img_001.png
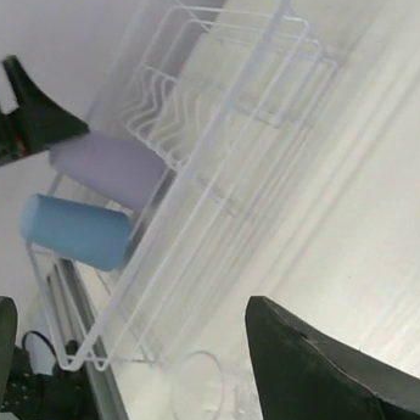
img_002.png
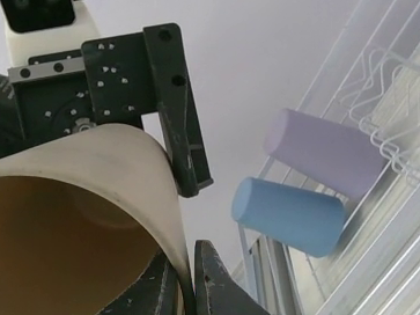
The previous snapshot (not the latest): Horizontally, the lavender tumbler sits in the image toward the left.
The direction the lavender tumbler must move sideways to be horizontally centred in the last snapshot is left.
